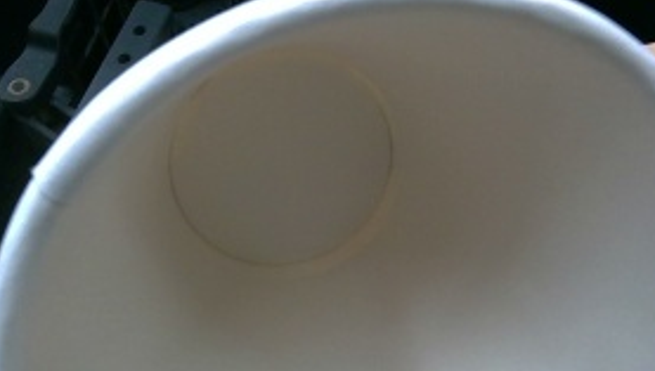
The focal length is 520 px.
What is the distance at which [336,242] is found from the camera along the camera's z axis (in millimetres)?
111

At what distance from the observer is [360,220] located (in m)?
0.110

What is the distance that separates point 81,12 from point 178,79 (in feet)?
0.371

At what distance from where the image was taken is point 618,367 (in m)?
0.072

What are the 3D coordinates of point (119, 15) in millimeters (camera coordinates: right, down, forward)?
(-61, -50, 151)

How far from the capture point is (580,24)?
0.181ft

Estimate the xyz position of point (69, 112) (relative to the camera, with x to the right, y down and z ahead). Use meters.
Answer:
(-0.067, -0.019, 0.132)

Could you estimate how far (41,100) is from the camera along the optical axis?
0.421 ft

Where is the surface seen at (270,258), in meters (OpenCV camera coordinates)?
(-0.012, 0.016, 0.109)

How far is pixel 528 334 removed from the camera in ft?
0.270

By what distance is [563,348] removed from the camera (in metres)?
0.078

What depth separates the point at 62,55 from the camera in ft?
0.439

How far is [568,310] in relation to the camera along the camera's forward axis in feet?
0.254
